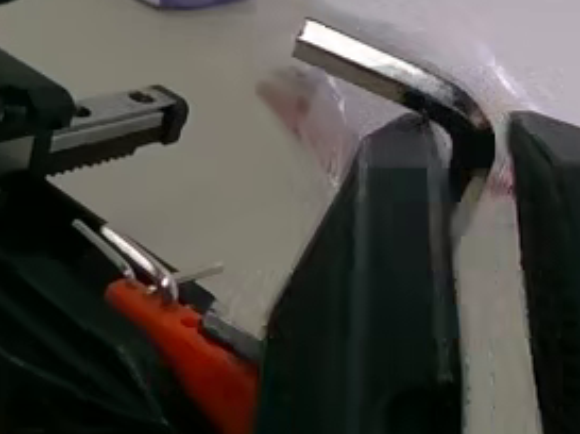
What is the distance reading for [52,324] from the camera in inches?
5.44

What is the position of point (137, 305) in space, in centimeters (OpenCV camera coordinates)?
(-2.4, 1.4, 13.7)

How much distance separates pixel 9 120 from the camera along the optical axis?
155mm

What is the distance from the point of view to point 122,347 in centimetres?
13.3

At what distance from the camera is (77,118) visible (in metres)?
0.184

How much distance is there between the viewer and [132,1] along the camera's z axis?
0.696 meters

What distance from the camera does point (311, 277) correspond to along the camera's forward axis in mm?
73

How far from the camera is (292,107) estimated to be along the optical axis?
57.3 cm

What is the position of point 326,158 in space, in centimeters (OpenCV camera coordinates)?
(2.3, -3.7, 52.2)

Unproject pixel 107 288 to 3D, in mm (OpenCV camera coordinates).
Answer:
(-29, 11, 140)

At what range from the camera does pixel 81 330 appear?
0.136m

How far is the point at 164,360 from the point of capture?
0.132 meters
